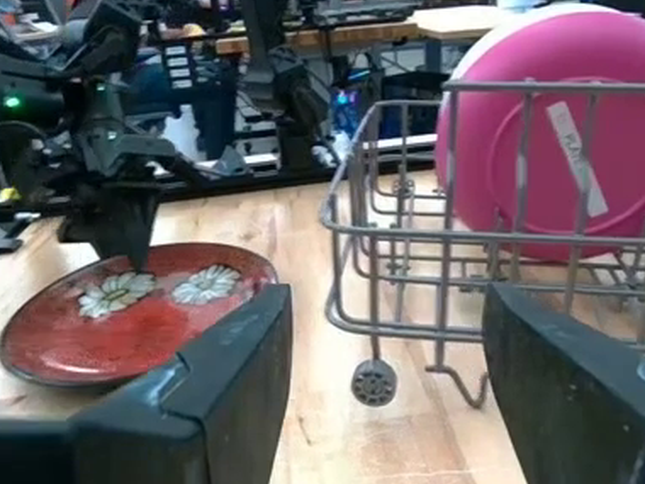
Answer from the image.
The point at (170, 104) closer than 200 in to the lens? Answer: Yes.
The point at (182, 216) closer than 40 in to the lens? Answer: Yes.
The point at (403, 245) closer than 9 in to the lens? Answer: No.
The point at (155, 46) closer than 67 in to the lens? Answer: No.
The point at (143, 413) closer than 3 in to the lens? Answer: Yes.
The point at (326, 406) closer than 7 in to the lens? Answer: No.
